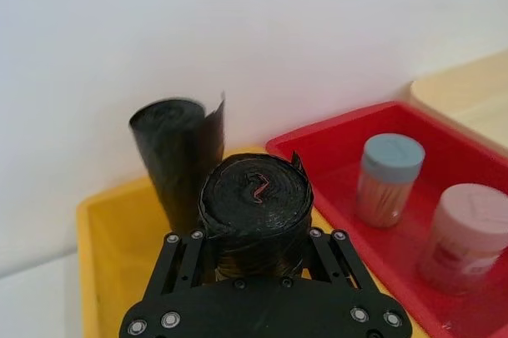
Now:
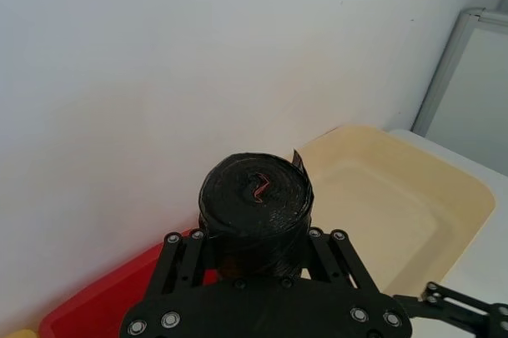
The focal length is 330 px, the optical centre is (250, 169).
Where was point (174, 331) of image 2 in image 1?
on the gripper
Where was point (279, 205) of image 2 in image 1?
moved
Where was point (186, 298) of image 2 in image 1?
on the gripper
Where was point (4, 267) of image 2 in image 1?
[255, 72]
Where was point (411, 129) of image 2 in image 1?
out of view
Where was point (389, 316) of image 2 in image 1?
on the gripper
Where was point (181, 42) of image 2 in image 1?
out of view
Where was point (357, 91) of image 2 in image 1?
out of view
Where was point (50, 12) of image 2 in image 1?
out of view
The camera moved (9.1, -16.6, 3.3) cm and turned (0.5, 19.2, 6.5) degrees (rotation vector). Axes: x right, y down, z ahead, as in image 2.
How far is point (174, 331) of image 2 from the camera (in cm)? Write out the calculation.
In image 1: it moves with the camera, so can't triangulate
Estimated depth ≈ 10.4 cm
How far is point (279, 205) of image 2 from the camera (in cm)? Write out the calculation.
In image 1: it moved, so can't triangulate
Estimated depth ≈ 14.5 cm
